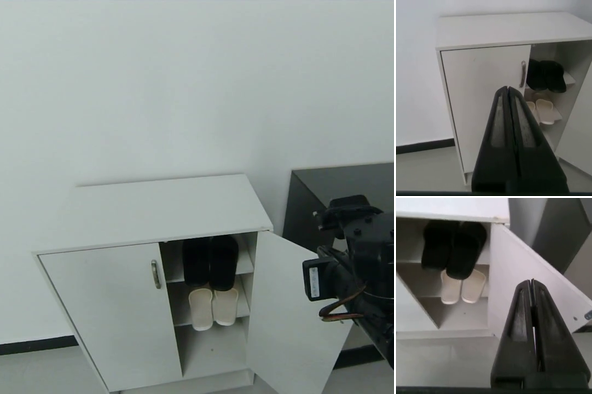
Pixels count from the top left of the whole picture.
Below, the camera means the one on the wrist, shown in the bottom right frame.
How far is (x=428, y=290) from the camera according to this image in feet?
2.411

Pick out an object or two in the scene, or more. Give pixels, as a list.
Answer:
- black slippers (454, 244)
- open door (573, 307)

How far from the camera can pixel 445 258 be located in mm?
562

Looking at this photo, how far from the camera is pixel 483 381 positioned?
1031mm

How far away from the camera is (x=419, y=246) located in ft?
1.976
